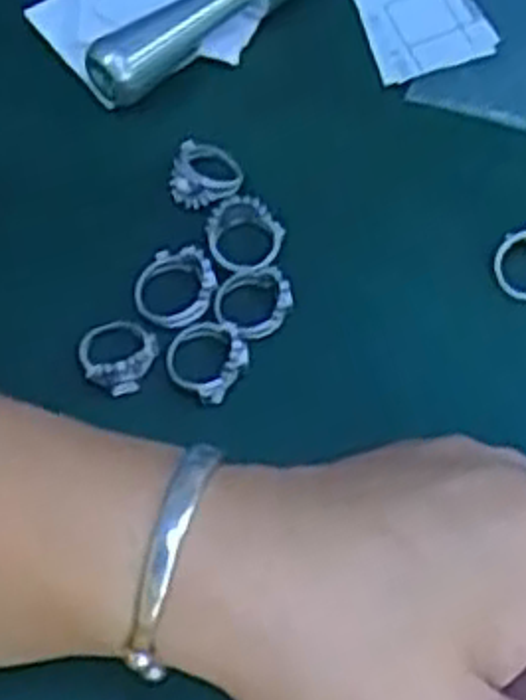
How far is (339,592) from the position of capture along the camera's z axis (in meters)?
0.226

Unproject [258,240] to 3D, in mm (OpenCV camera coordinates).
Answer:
(-1, -32, 341)

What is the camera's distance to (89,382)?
319mm

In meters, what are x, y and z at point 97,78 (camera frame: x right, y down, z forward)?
(-0.051, -0.085, 0.358)

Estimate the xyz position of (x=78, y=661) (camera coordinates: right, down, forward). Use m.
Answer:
(-0.044, 0.073, 0.276)

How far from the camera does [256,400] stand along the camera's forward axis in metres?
0.325

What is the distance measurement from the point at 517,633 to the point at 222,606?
0.057m

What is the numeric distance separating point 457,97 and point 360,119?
0.100 feet

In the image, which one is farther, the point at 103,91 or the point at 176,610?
the point at 103,91

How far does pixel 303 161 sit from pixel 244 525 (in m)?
0.154

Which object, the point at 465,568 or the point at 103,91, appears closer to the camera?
the point at 465,568

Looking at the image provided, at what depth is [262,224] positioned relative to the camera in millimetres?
338

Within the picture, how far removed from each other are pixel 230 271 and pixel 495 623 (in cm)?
14.1

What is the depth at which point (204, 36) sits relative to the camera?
371mm

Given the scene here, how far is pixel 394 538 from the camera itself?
0.230m

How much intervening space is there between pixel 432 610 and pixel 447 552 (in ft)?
0.037

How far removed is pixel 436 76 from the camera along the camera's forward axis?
1.203ft

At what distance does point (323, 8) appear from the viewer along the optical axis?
0.383 metres

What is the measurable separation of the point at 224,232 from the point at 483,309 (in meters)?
0.079

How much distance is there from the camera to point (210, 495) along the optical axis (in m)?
0.245
